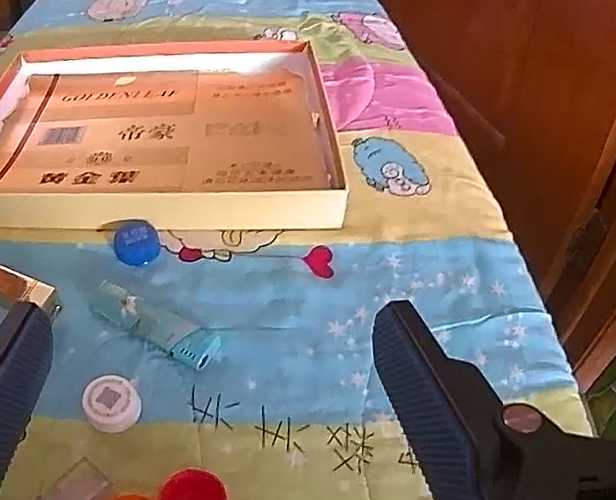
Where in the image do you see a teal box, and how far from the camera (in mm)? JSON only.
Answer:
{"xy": [155, 324], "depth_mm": 298}

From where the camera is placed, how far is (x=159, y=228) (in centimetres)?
36.1

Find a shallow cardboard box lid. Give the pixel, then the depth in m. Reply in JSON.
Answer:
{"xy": [133, 208], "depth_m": 0.345}

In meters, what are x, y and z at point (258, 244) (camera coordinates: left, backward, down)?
(0.033, -0.359, -0.003)

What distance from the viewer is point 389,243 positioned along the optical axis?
0.369 metres

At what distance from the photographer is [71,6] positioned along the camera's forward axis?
2.138 ft

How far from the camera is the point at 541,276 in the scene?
2.798 feet

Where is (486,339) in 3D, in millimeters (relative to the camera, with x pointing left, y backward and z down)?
(-110, -318, 56)

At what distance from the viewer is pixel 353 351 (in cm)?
30.8

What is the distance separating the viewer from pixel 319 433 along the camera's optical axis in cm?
27.1

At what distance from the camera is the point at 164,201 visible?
1.124 ft

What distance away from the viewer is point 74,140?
1.376ft

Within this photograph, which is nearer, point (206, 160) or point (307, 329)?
point (307, 329)

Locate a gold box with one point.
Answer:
[14,287]

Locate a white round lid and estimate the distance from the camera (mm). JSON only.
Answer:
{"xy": [111, 404], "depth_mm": 259}

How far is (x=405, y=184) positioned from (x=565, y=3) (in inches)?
17.99

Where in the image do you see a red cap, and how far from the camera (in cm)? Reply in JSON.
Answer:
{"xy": [192, 499], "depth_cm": 23.1}

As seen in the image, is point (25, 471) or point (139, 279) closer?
point (25, 471)

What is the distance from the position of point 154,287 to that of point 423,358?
0.254 meters

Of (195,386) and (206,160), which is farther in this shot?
(206,160)

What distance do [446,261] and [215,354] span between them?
0.164m

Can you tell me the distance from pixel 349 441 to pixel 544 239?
26.44 inches
